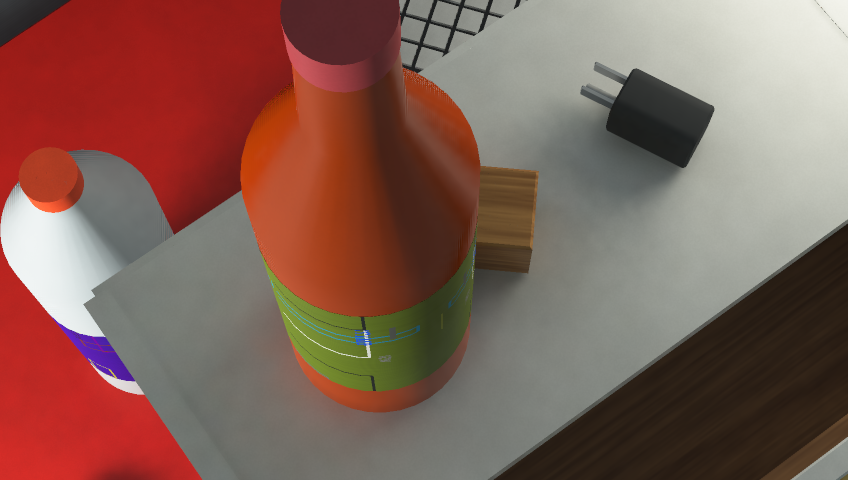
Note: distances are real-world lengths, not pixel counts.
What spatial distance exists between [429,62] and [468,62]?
0.44 meters

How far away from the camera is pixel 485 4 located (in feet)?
3.92

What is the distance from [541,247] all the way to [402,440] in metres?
0.10

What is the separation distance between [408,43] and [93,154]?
332mm

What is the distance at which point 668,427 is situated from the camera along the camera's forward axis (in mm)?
788

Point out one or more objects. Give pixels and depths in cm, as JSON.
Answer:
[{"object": "charger", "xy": [653, 114], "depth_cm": 70.0}]

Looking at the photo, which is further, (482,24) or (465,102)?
(482,24)

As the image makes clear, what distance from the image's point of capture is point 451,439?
68.6 cm

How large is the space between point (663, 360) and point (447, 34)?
45.0 cm

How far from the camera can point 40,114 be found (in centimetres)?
118.9

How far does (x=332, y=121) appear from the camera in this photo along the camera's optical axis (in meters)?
0.45

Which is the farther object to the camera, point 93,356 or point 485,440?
point 93,356

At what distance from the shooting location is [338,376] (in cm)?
64.0

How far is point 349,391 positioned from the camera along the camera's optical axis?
0.66 metres

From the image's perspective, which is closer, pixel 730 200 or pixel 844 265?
pixel 730 200

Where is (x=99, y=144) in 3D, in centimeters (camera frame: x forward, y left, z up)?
(118.1, 23.1, 6.8)

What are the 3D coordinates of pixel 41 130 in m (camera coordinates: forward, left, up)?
(1.185, 0.273, 0.078)

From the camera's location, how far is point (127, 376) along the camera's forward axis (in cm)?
107.4
